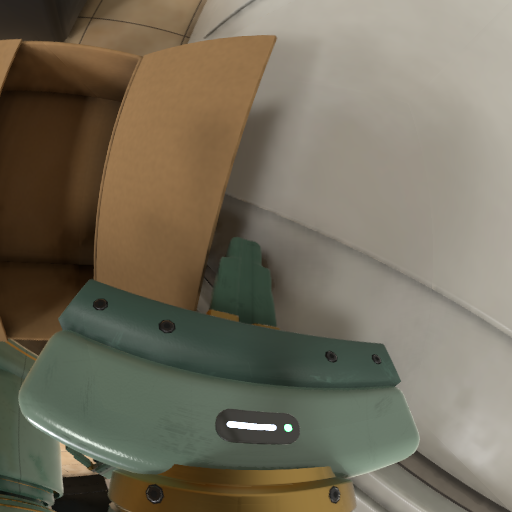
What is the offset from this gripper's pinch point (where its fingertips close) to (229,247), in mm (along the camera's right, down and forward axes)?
(-7, -2, -18)

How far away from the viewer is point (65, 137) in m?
0.229

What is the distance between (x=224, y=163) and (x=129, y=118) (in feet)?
0.345

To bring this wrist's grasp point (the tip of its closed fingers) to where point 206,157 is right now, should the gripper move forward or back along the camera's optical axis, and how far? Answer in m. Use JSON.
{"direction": "back", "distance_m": 0.037}

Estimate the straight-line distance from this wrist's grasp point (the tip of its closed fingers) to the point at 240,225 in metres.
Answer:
0.077

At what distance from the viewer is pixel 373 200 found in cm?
11.0

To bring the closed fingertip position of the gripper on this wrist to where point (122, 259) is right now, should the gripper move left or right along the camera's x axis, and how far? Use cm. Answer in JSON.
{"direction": "left", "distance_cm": 9.8}

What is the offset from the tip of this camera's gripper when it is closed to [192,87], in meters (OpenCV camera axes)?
(-0.031, -0.104, -0.041)

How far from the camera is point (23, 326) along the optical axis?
0.155 metres

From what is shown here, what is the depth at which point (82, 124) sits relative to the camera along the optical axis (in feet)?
0.782

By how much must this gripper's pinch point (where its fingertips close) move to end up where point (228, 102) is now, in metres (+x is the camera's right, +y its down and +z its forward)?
(-0.006, -0.083, -0.047)

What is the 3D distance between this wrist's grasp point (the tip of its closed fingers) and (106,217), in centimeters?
12.2

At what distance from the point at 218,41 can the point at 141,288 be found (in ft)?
0.609

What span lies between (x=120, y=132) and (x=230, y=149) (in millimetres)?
111

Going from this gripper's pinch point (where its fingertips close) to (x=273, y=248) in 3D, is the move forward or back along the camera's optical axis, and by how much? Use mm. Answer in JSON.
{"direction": "forward", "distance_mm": 35}

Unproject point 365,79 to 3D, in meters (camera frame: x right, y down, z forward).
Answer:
(0.070, -0.112, 0.100)

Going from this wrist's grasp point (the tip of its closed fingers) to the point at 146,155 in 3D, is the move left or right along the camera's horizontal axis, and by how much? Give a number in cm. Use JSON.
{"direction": "left", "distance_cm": 6.7}

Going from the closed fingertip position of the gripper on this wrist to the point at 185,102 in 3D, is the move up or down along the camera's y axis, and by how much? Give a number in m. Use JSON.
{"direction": "up", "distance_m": 0.095}

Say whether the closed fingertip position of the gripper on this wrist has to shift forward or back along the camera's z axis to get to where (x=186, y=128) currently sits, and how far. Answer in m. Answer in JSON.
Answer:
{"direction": "back", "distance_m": 0.035}

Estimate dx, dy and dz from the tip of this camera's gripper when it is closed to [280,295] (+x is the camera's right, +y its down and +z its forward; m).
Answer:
(0.029, 0.035, 0.029)
